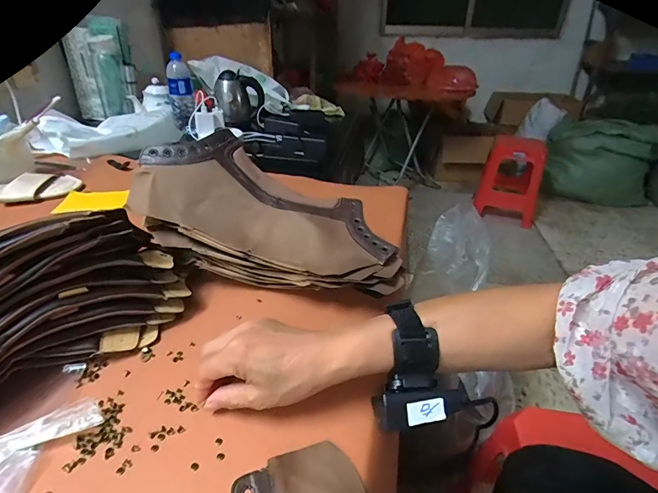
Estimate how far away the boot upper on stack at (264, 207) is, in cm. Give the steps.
Edges: (140, 152), (399, 267)
Real span ≈ 35.1 cm
Span in the image = √((399 − 140)² + (267 − 152)²) = 283 px
Focal length ≈ 370 px
Distance = focal length × real span ÷ span in the image = 370 × 35.1 ÷ 283 = 45.9 cm
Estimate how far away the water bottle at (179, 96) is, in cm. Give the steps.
Edges: (173, 51), (184, 130)
Real span ≈ 23.4 cm
Span in the image = √((184 − 173)² + (130 − 51)²) = 80 px
Distance = focal length × real span ÷ span in the image = 370 × 23.4 ÷ 80 = 108.2 cm
